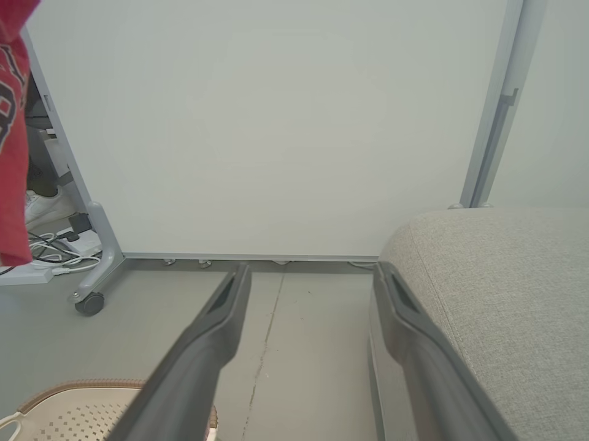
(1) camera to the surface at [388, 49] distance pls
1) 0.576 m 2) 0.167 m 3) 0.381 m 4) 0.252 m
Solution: 1) 0.576 m
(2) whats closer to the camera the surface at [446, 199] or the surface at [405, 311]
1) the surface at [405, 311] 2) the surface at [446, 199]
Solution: 1) the surface at [405, 311]
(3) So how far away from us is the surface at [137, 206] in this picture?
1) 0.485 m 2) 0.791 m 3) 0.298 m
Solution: 2) 0.791 m
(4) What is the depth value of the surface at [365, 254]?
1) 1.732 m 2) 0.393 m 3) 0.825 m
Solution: 3) 0.825 m
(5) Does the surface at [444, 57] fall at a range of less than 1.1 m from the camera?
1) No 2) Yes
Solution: 2) Yes
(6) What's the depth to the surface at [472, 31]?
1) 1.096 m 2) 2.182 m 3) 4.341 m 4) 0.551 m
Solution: 4) 0.551 m
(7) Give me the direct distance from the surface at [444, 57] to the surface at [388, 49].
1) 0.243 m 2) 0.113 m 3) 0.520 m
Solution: 2) 0.113 m
